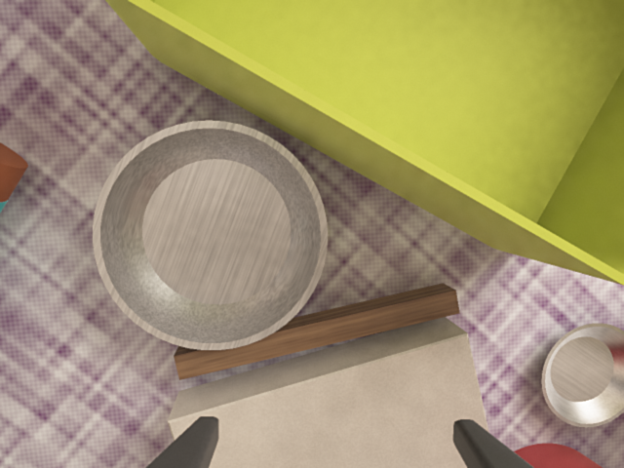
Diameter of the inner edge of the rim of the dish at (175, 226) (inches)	3.3 inches
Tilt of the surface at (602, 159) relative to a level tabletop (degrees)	90°
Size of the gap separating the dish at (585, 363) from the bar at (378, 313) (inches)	2.0 inches
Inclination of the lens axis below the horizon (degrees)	81°
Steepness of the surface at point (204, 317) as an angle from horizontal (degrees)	50°
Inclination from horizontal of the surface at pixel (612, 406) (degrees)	46°
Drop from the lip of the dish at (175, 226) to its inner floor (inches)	0.8 inches
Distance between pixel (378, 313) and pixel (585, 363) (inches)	4.4 inches
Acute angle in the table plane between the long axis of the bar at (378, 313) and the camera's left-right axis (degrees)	12°
